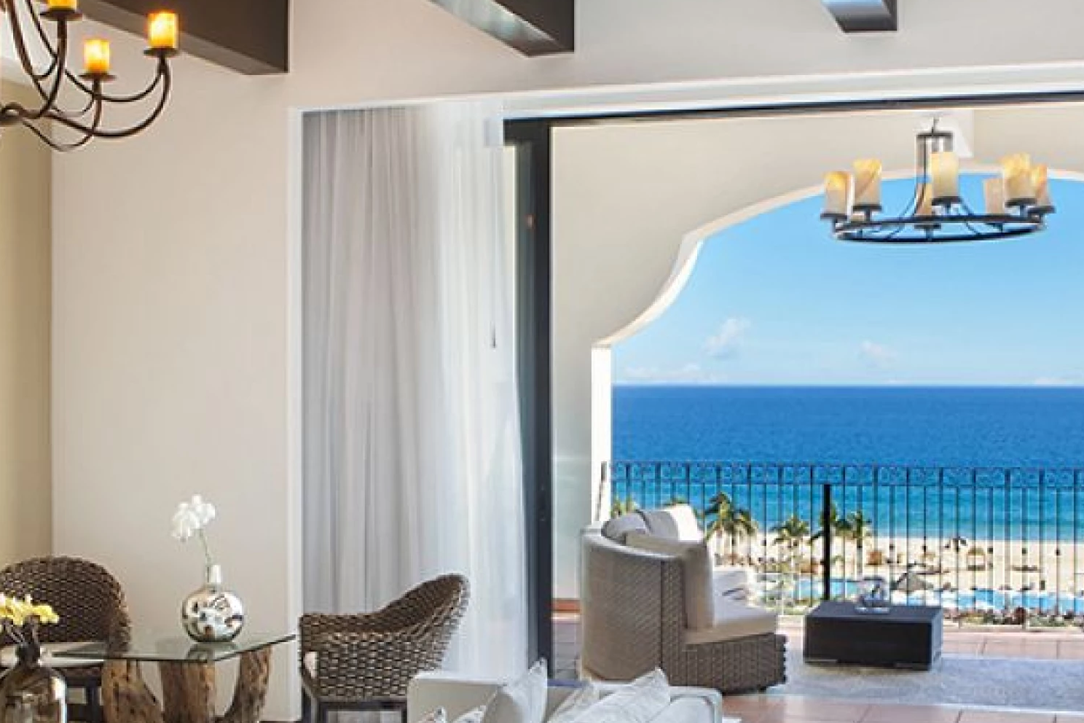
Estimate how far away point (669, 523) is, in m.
9.008
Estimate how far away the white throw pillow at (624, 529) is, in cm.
825.8
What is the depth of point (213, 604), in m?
5.715
